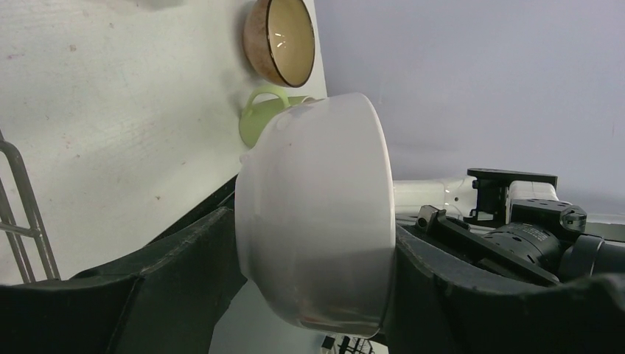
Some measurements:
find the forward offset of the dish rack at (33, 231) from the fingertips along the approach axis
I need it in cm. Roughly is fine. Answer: 4 centimetres.
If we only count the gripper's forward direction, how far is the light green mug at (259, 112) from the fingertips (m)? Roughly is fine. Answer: 0.26 metres.
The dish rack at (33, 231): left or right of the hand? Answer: Left.
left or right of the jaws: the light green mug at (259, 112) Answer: Left.
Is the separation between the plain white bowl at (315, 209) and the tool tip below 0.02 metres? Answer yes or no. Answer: No.
